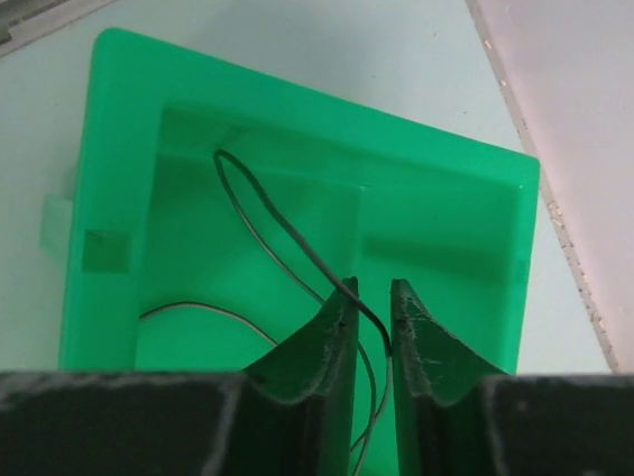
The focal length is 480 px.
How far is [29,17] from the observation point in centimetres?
14.6

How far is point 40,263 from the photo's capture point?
0.145 m

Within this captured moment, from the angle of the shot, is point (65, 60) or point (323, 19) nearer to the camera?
point (65, 60)

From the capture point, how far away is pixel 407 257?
0.172 m

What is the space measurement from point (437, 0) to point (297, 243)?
132 mm

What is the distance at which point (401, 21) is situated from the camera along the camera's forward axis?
8.09 inches

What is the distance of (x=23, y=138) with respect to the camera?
0.140m

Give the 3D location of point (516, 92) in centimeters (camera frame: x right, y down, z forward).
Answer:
(11.2, -8.2, 25.7)

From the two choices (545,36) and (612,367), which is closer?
(545,36)

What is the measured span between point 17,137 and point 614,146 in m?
0.266

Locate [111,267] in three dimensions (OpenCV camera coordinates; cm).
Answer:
(-3.2, 0.5, 8.1)

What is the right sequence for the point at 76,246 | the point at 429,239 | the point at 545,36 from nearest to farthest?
the point at 76,246 → the point at 429,239 → the point at 545,36

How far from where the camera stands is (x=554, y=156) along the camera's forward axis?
0.905 feet

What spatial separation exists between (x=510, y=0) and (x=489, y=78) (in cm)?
4.1

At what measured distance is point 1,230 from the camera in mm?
139

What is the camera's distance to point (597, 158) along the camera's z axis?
258mm

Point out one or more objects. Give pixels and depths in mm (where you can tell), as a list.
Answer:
- green bin (113,186): 79 mm
- thin black cable (292,231)

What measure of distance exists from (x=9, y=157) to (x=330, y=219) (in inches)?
3.99
